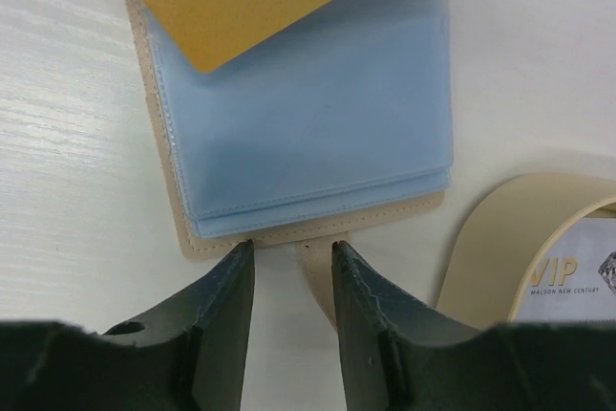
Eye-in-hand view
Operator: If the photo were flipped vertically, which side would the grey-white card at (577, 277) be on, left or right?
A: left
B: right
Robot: B
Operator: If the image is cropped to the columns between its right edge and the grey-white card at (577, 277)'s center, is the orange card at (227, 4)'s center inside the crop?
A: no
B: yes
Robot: A
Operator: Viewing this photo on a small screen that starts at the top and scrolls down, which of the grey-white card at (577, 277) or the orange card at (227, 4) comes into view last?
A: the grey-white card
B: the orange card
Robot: A
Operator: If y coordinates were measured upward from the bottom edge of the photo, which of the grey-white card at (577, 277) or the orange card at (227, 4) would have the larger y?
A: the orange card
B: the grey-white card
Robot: A
